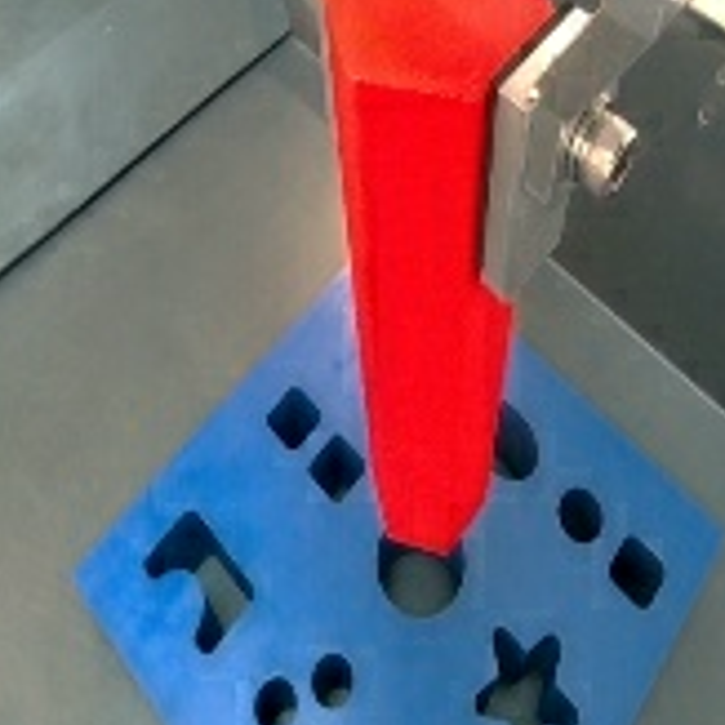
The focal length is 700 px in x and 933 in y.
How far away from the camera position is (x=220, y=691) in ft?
1.041

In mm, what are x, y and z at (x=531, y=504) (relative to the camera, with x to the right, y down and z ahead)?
(85, 54, 347)

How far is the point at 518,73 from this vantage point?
10.4 centimetres

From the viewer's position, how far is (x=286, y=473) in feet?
1.177

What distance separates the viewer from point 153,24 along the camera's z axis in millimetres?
510

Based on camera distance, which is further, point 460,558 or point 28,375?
point 28,375

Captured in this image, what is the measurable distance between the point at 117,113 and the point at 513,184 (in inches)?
17.96

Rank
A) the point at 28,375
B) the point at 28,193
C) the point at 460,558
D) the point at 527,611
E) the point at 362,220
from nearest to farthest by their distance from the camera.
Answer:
the point at 362,220
the point at 527,611
the point at 460,558
the point at 28,375
the point at 28,193

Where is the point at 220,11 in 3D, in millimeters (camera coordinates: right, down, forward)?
(-110, -204, 534)

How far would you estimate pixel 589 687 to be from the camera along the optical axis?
31.2cm

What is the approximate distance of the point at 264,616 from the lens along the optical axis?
1.084 feet

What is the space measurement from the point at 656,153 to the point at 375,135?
0.980ft

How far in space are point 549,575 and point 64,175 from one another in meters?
0.380

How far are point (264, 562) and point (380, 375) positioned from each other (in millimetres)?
196

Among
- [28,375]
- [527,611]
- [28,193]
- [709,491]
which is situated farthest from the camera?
[28,193]

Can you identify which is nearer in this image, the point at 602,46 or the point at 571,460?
the point at 602,46

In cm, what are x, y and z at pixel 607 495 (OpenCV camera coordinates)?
(12.4, 5.1, 34.7)

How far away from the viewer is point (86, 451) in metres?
0.424

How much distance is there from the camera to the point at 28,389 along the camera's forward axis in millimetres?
443

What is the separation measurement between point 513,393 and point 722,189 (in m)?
0.134

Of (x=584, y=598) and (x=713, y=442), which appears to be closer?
(x=584, y=598)

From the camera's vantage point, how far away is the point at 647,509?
1.128ft

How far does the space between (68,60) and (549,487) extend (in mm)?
387
